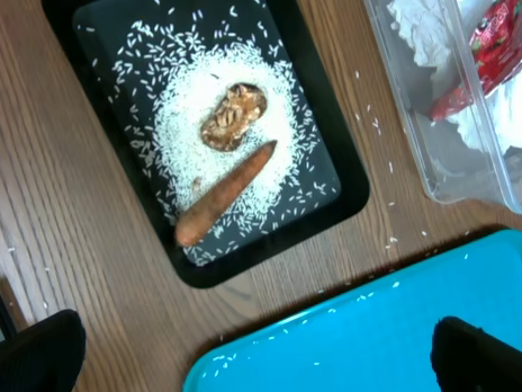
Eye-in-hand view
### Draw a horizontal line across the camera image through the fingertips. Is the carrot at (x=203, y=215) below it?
No.

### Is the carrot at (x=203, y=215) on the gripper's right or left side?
Left.

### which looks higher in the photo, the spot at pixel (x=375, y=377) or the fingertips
The fingertips.

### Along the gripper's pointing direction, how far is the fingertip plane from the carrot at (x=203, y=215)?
20.5 centimeters.

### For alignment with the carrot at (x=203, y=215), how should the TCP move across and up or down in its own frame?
Left: 4.8 centimeters / down: 7.7 centimeters.

